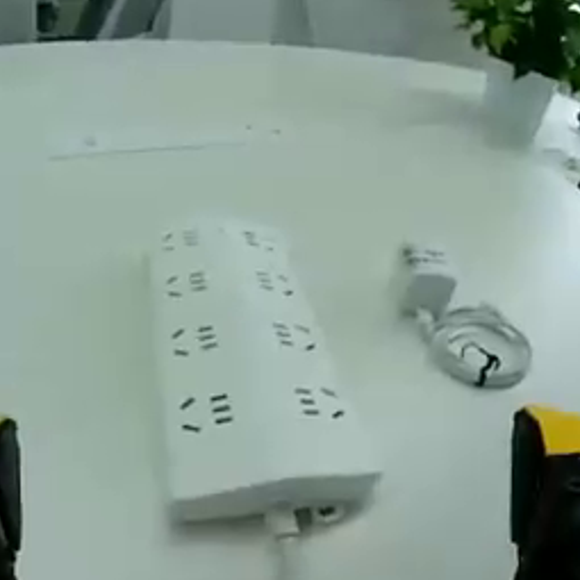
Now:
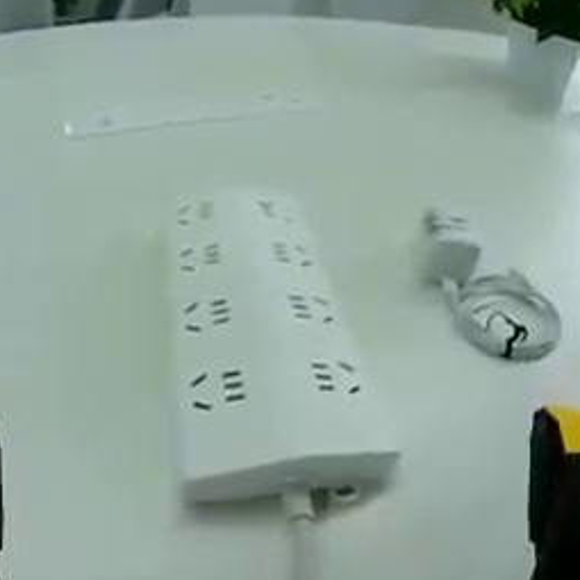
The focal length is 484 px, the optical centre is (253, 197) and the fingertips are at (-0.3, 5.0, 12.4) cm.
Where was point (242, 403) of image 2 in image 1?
[229, 426]
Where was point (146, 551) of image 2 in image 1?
[136, 568]
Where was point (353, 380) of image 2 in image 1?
[336, 405]
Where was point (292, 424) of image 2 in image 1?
[277, 446]
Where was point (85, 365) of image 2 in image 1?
[72, 384]
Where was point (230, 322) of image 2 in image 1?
[216, 347]
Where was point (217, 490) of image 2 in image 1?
[204, 509]
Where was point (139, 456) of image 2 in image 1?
[127, 474]
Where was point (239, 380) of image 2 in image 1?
[227, 404]
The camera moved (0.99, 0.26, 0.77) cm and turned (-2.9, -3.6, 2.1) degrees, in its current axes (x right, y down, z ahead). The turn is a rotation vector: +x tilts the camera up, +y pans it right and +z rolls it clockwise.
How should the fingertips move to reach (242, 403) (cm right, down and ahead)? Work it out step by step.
Same point in image 1: (229, 426)
Lens distortion: large, but it mostly cancels out here
Corrected for the turn = (229, 426) rotated by (2.9, 3.6, -2.1) degrees = (267, 397)
Shift in x = 267 - 242 = 25 px
Pixels from centre = 267 - 253 = 14 px
Depth = (focal length * move right - pixels from centre * move ahead) / shift = (484 * 0.99 - 14 * 0.77) / 25 = (479.16 - 10.78) / 25 = 468.38 / 25 = 18.7 cm
Right of the camera ≈ -0.4 cm
Down from the camera ≈ 8.5 cm
Offset = (right, down, depth) - fingertips = (-0.4, 8.5, 18.7) - (-0.3, 5.0, 12.4) = (-0.1, 3.5, 6.3) cm
Between the fingers? no
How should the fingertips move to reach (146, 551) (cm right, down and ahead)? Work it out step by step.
Same point in image 1: (136, 568)
Lens distortion: large, but it mostly cancels out here
Corrected for the turn = (136, 568) rotated by (2.9, 3.6, -2.1) degrees = (184, 530)
Shift in x = 184 - 146 = 38 px
Pixels from centre = 184 - 253 = -69 px
Depth = (focal length * move right - pixels from centre * move ahead) / shift = (484 * 0.99 - (-69) * 0.77) / 38 = (479.16 - (-53.13)) / 38 = 532.29 / 38 = 14.0 cm
Right of the camera ≈ -3.9 cm
Down from the camera ≈ 13.0 cm
Offset = (right, down, depth) - fingertips = (-3.9, 13.0, 14.0) - (-0.3, 5.0, 12.4) = (-3.6, 8.0, 1.6) cm
Between the fingers? no
